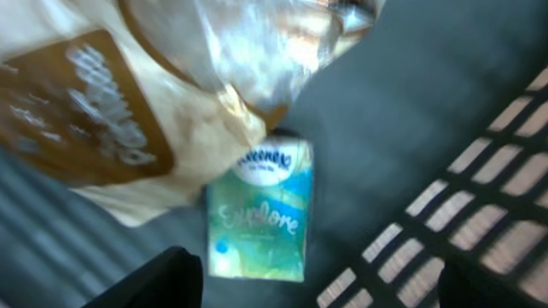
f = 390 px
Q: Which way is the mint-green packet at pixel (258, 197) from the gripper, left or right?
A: To bring the tool in line with the mint-green packet at pixel (258, 197), nudge it left.
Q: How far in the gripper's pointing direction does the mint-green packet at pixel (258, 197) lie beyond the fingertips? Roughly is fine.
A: Along the tool axis, the mint-green packet at pixel (258, 197) sits beyond the tool tip by 10 cm.
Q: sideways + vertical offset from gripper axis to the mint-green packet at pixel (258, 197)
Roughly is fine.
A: In the gripper's own frame, pointing the fingers straight at the mint-green packet at pixel (258, 197) calls for a shift of 3 cm left and 5 cm down.
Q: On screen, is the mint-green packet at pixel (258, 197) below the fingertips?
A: No.
